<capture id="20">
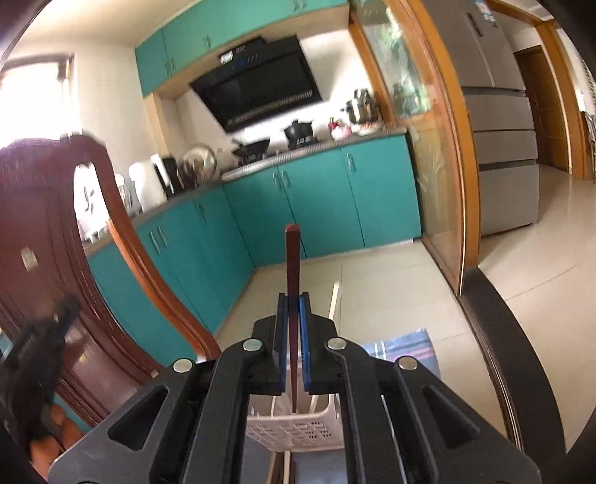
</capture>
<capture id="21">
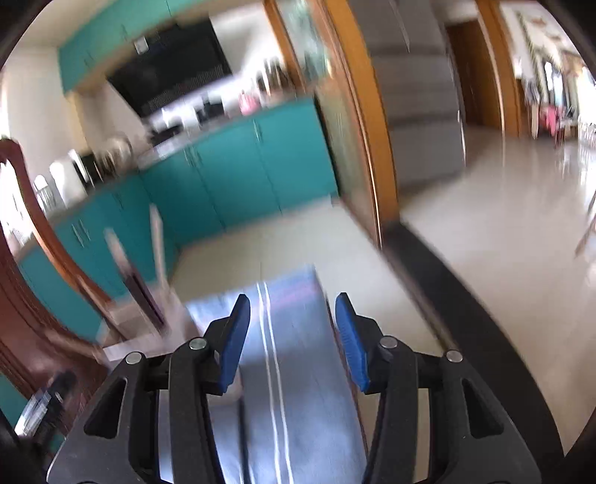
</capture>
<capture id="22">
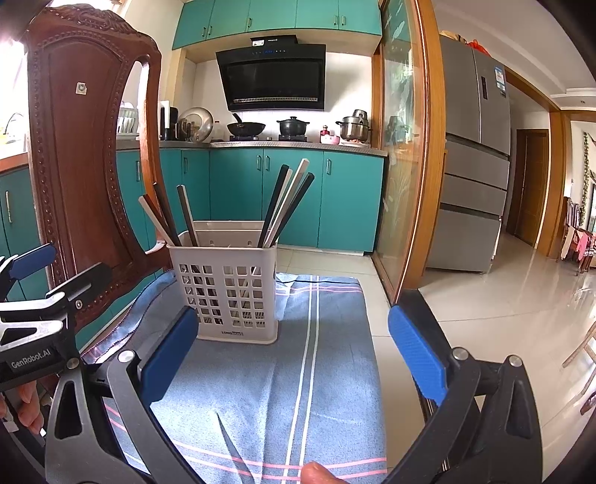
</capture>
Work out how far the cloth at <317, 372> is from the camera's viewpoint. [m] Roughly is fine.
Approximately 0.3 m
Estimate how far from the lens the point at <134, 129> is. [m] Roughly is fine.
Approximately 0.9 m
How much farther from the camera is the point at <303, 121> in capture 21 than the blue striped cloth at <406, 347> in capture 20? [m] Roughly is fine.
1.0 m
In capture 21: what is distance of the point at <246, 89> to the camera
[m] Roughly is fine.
Approximately 1.4 m
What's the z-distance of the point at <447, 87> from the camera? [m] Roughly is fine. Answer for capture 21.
Approximately 1.0 m
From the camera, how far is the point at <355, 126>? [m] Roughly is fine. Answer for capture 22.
Approximately 1.7 m
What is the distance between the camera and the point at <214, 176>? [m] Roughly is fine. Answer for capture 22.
Approximately 1.6 m
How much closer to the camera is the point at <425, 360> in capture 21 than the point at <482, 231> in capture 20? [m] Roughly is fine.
1.1 m
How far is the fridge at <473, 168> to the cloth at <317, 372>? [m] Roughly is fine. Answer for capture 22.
Approximately 1.7 m
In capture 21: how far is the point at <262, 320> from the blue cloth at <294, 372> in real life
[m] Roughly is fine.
Approximately 0.1 m
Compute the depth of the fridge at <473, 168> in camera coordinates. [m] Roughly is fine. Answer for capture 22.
Approximately 1.2 m
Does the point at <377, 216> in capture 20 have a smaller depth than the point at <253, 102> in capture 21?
No
